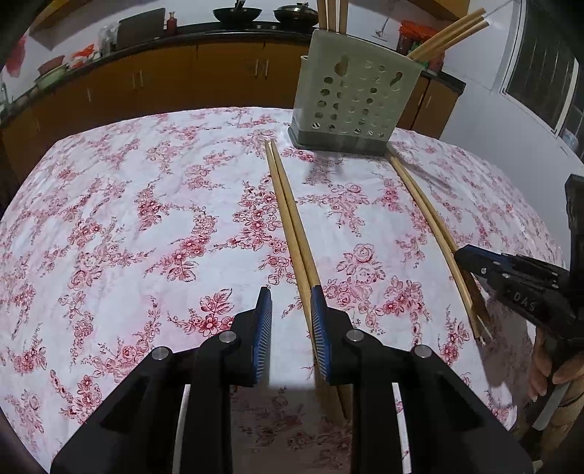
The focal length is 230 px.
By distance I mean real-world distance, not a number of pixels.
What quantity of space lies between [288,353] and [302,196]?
0.437ft

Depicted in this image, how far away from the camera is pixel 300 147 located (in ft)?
0.83

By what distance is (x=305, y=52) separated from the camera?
3.218 ft

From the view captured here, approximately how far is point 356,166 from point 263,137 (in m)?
0.12

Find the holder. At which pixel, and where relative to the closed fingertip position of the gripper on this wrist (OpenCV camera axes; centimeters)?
(346, 105), offset (6.2, -18.1, 8.6)

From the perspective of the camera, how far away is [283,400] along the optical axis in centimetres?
9.8

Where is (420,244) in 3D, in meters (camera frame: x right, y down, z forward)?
(0.121, 0.007, 0.186)

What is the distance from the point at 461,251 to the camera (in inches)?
6.71

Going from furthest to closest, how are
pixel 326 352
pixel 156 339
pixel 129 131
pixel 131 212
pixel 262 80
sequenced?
pixel 262 80
pixel 129 131
pixel 131 212
pixel 156 339
pixel 326 352

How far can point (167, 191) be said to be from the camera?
0.18 meters

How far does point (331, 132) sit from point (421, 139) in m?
0.27

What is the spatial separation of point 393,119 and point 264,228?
21.8 cm

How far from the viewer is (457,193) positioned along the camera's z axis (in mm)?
270

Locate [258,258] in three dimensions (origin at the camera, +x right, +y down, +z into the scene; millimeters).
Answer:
(-23, 15, 153)

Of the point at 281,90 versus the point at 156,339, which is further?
the point at 281,90

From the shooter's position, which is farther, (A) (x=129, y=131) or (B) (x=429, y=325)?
(A) (x=129, y=131)

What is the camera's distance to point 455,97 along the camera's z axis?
3.977 feet

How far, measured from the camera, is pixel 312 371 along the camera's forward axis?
11.1 cm
